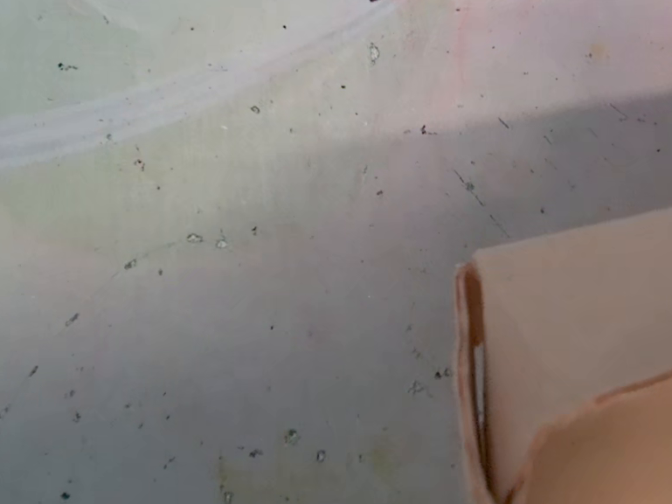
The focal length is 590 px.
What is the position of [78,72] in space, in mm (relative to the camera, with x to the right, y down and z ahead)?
(-90, -63, 249)

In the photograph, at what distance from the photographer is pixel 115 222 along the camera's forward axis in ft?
0.745

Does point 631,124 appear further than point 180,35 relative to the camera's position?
No

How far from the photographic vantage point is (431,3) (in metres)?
0.228

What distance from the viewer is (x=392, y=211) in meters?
0.206

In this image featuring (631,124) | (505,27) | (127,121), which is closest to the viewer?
(631,124)

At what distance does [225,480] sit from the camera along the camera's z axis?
0.193 meters

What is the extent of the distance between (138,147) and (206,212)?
1.42 inches

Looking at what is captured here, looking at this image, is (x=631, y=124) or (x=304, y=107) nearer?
(x=631, y=124)

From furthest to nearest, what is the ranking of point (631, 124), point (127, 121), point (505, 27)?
point (127, 121)
point (505, 27)
point (631, 124)

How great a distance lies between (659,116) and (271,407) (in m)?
0.163

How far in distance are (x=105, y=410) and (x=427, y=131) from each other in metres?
0.132

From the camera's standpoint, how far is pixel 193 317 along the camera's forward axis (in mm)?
211

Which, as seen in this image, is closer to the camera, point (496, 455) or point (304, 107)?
point (496, 455)

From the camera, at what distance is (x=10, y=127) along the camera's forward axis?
0.247 meters

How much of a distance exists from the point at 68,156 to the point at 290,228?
84 mm

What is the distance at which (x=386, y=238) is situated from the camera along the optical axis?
0.669 feet

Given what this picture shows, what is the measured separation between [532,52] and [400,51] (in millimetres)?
51

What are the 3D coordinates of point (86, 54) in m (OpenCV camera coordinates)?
(-0.088, -0.070, 0.251)

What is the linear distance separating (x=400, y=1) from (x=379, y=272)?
0.341ft

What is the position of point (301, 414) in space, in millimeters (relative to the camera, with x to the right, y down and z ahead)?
(-7, 47, 194)

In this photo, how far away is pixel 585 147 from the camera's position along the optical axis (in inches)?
7.75

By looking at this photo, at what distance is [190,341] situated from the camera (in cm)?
20.9
